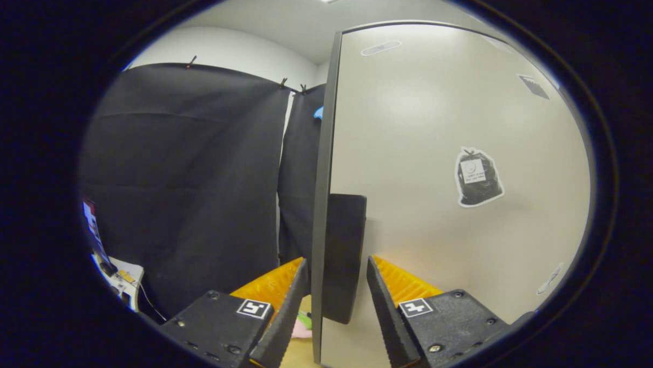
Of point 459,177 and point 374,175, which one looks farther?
point 374,175

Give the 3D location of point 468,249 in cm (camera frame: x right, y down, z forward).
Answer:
(10.8, 5.5, 9.0)

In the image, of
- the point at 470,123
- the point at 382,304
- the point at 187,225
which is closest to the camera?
the point at 382,304

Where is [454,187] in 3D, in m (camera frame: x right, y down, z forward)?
(0.095, 0.002, 0.104)

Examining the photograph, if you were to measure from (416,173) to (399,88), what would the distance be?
9.9 centimetres

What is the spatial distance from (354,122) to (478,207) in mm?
140

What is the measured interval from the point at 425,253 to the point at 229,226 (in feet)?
1.69

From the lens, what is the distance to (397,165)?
0.13 m

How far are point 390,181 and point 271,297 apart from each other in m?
0.13

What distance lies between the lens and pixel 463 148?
0.10 m

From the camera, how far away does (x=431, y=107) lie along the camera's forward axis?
118 mm

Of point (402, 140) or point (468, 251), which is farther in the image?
point (402, 140)

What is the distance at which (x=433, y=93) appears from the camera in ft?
0.38

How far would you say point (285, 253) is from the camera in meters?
0.89

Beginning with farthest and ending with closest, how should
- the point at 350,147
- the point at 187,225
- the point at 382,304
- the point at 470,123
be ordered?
the point at 187,225 → the point at 350,147 → the point at 470,123 → the point at 382,304

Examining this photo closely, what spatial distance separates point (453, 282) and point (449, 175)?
0.10 metres

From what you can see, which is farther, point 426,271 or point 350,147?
point 350,147

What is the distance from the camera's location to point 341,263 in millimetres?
119

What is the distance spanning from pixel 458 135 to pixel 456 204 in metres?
0.06

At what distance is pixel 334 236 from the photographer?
0.408ft

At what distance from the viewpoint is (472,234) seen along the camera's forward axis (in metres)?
0.09

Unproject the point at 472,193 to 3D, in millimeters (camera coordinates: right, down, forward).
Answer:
(108, 6, 95)

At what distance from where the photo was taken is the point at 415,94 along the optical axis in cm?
12.7
